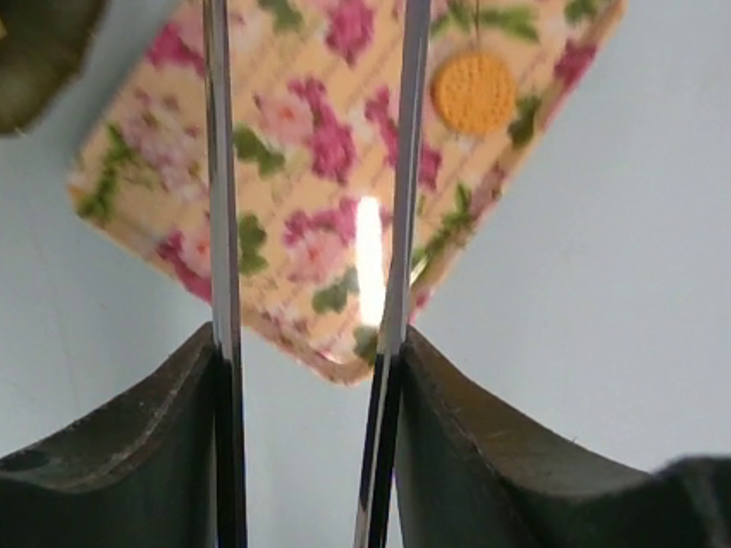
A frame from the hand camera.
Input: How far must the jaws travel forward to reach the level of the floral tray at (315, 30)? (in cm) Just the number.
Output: 26.9
